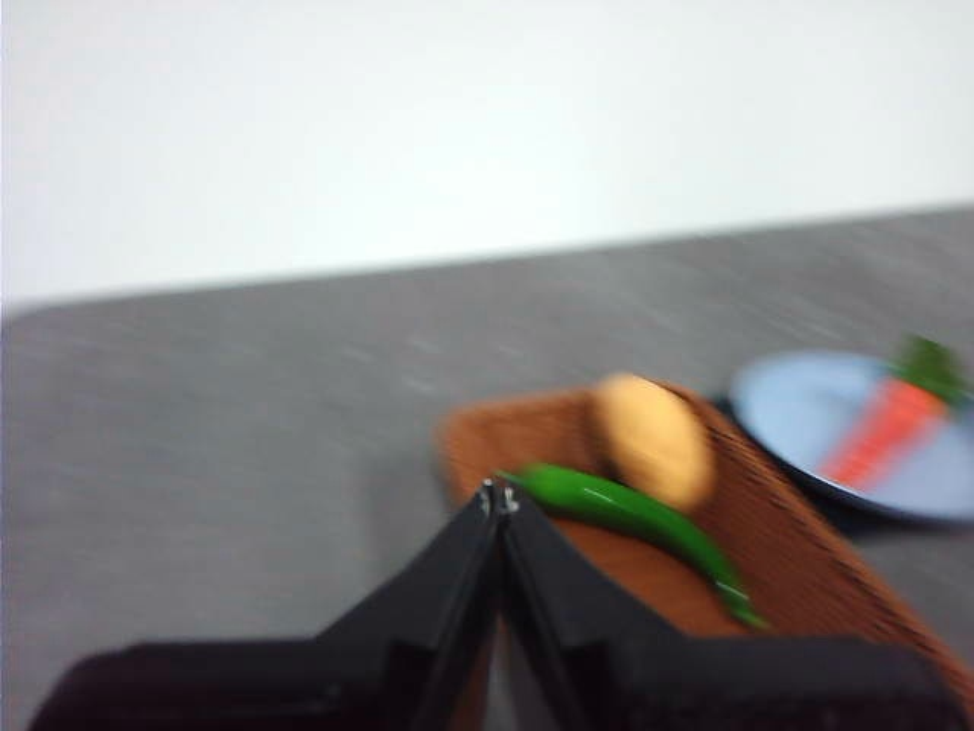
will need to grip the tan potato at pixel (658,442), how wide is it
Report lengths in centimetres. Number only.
6.4
